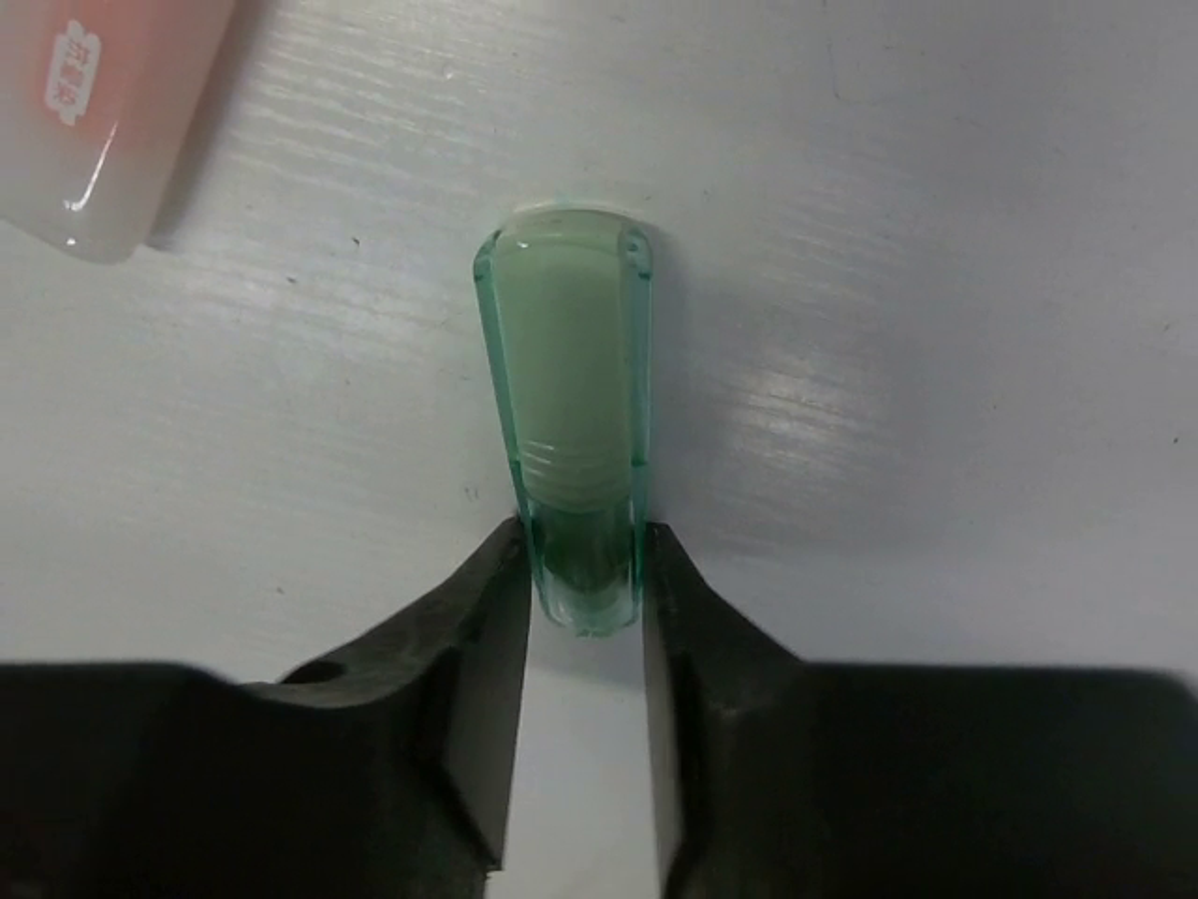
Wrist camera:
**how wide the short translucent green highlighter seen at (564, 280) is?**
Approx. 2.5 centimeters

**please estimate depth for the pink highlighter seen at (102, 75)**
Approx. 9.4 centimeters

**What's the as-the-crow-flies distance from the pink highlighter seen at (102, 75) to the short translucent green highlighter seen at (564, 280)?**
Approx. 6.5 centimeters

